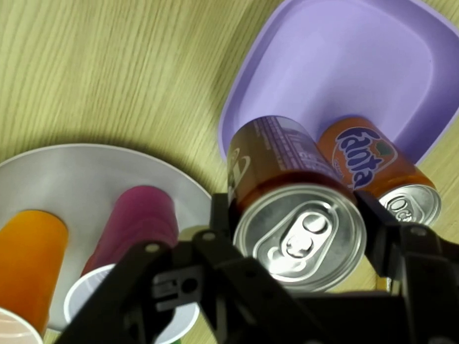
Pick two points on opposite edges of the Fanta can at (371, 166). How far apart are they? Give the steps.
Real size ~ 11.1 cm
Opposite edges: (330, 125), (428, 223)
Size in pixels = sqrt((428 - 330)**2 + (223 - 125)**2) = 139 px
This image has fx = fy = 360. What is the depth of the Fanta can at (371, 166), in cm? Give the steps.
Distance from the camera = focal length * real size / size in pixels = 360 * 11.1 / 139 = 28.7 cm
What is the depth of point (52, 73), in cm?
28.0
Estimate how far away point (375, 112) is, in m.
0.322
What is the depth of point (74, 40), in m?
0.269
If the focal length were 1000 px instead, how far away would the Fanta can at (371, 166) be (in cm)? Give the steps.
Distance from the camera = focal length * real size / size in pixels = 1000 * 11.1 / 139 = 79.9 cm
